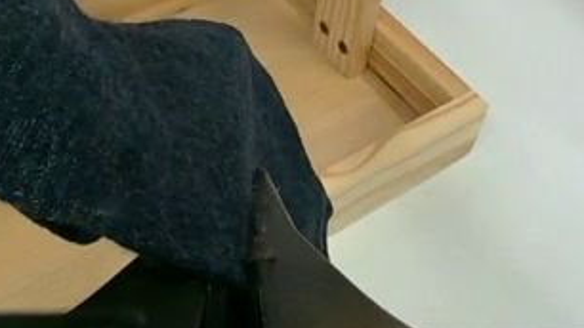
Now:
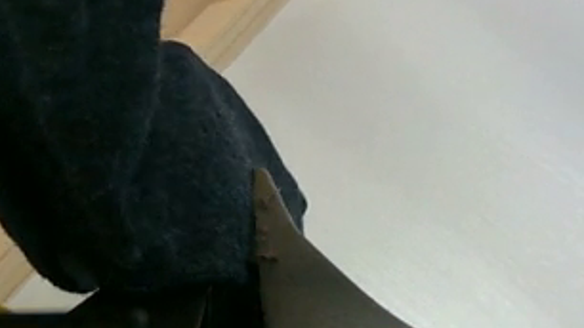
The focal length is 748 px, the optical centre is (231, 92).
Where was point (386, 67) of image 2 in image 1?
[484, 284]
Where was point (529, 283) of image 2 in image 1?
out of view
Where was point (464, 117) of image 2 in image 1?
out of view
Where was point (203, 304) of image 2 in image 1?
on the gripper
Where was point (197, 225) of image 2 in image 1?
on the gripper
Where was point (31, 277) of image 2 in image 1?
out of view
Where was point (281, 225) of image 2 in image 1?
on the gripper
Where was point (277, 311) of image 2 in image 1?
on the gripper
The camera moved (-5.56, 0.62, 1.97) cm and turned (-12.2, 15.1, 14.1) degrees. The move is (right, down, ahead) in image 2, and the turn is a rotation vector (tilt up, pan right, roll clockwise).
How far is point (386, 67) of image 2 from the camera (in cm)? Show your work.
Match in image 1: (484, 284)
Lens distortion: small
Corrected for the turn = (484, 284) rotated by (12.2, -15.1, -14.1) degrees = (293, 77)
Shift in x = 293 - 386 = -93 px
Pixels from centre = 293 - 231 = 62 px
Depth = (focal length * move right - pixels from centre * move ahead) / shift = (748 * (-5.56) - 62 * 1.97) / (-93) = (-4158.88 - 122.14) / (-93) = -4281.02 / (-93) = 46.0 cm
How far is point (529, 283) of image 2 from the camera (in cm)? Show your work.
Match in image 1: out of view, so can't triangulate
Depth by eye: about 40.1 cm
